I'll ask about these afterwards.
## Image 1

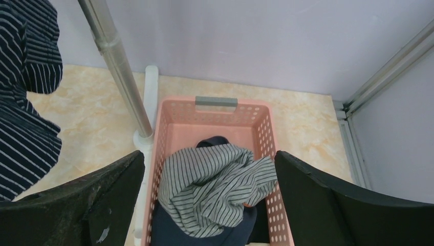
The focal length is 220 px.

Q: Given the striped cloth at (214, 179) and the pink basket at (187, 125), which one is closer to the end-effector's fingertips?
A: striped cloth
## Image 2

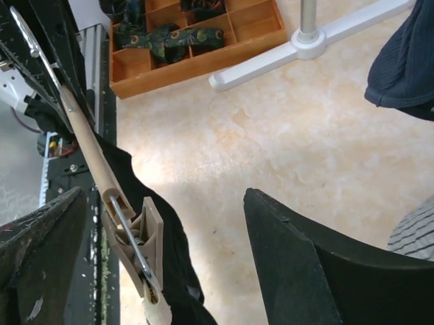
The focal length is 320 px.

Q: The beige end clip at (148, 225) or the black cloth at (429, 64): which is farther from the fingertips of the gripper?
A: black cloth
